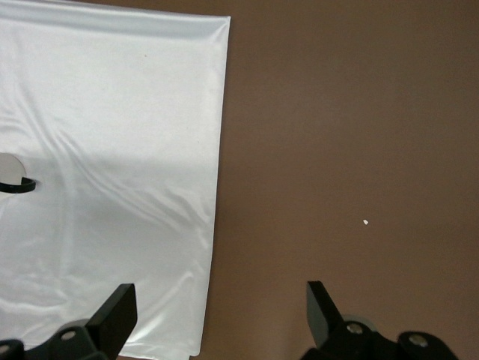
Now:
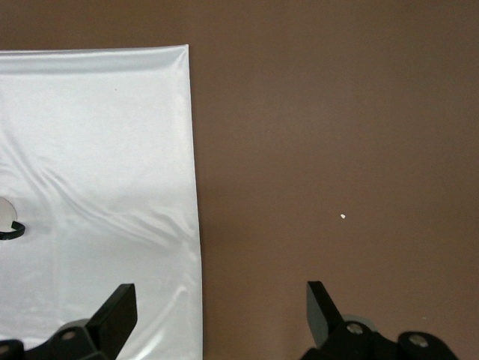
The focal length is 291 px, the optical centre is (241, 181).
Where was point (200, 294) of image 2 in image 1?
[207, 282]
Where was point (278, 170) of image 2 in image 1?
[305, 165]
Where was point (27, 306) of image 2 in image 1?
[26, 271]
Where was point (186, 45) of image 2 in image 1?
[228, 17]
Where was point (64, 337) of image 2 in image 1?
on the gripper
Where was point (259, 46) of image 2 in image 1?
[306, 30]
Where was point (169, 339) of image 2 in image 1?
[168, 323]
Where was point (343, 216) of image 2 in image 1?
[365, 222]
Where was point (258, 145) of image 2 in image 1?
[289, 137]
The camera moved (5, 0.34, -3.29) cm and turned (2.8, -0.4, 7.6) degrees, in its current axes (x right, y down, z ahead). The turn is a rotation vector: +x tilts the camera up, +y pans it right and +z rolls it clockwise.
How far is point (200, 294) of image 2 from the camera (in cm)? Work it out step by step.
Same point in image 1: (207, 282)
Lens distortion: small
With the camera's turn undone = (207, 282) rotated by (-2.8, 0.4, -7.6) degrees = (223, 302)
Parallax in x = 223 - 200 = 23 px
Pixels from centre = 223 - 241 = -18 px
Depth = (focal length × move right - pixels from centre × move ahead) / parallax = (291 × 5 - (-18) × (-3.29)) / 23 = (1455 - 59.22) / 23 = 1395.78 / 23 = 60.7 cm
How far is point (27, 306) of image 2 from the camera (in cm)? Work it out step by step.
Same point in image 1: (26, 271)
Lens distortion: small
With the camera's turn undone = (26, 271) rotated by (-2.8, 0.4, -7.6) degrees = (40, 314)
Parallax in x = 40 - 27 = 13 px
Pixels from centre = 40 - 241 = -201 px
Depth = (focal length × move right - pixels from centre × move ahead) / parallax = (291 × 5 - (-201) × (-3.29)) / 13 = (1455 - 661.29) / 13 = 793.71 / 13 = 61.1 cm
